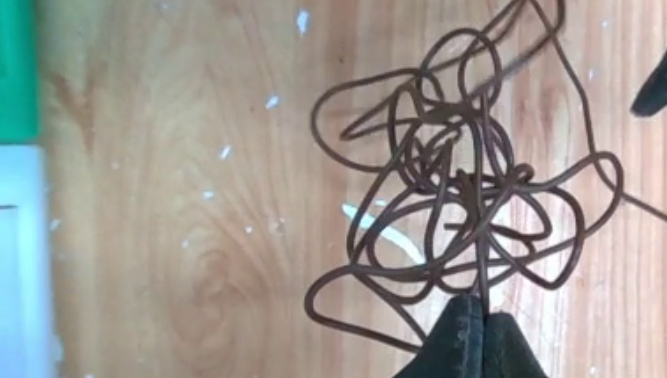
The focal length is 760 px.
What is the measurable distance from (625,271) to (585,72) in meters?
0.07

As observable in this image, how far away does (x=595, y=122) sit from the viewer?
244 millimetres

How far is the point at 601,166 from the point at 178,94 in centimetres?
13.6

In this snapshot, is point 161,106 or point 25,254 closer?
point 25,254

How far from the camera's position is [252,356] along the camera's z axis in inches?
9.90

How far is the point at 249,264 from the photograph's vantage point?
0.25m

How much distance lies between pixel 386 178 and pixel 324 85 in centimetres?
3.5

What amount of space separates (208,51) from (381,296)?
9.1 cm

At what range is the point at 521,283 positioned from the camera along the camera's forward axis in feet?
0.82

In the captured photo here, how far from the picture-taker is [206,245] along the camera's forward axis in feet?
0.81

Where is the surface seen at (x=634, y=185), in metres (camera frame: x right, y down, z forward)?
(0.102, -0.002, 0.246)

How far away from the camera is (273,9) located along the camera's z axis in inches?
9.55

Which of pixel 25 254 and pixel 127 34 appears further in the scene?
pixel 127 34

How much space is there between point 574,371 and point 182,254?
0.14 meters

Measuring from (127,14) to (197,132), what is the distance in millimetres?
39

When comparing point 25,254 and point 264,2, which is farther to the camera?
point 264,2

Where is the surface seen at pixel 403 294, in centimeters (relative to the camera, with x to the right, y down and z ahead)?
(2.4, 3.5, 25.1)

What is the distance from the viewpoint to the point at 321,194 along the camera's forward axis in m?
0.25

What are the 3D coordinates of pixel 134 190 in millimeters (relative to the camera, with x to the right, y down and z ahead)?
(-59, 1, 247)

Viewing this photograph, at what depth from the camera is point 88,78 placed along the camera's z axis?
24.5 cm

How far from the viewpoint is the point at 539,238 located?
0.24 m
